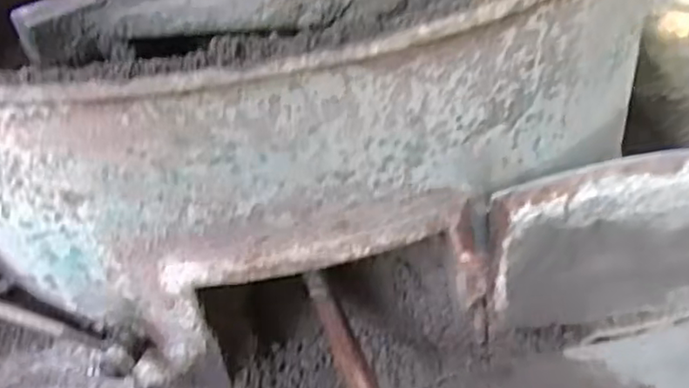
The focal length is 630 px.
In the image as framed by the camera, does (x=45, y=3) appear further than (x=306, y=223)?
Yes

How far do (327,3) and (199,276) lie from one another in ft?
1.529

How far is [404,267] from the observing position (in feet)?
3.296

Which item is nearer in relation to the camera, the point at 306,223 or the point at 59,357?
the point at 306,223

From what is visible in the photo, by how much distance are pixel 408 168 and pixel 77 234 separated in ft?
1.334

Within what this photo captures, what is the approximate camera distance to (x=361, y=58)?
24.57 inches

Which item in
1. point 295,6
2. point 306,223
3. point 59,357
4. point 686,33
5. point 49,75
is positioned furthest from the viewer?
point 686,33

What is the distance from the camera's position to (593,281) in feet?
3.148

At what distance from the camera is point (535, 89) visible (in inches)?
30.65

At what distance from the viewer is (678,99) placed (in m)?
1.938

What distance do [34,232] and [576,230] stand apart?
2.335 feet

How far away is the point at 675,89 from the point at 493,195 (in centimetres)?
146.7

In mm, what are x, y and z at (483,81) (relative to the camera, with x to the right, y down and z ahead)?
(162, -130, 726)

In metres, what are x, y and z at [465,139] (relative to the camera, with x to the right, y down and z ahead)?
(0.146, -0.066, 0.755)

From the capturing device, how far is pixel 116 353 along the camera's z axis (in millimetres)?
829

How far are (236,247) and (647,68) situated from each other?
1.942 m

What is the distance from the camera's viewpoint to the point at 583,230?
888 mm

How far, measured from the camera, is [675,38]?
2228mm

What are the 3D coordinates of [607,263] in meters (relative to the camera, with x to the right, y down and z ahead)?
(0.392, 0.103, 0.943)

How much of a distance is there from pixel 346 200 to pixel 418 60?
188 mm

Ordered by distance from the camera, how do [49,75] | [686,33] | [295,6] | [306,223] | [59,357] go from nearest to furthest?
[49,75]
[306,223]
[59,357]
[295,6]
[686,33]

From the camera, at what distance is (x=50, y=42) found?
3.381 ft

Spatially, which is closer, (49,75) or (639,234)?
(49,75)
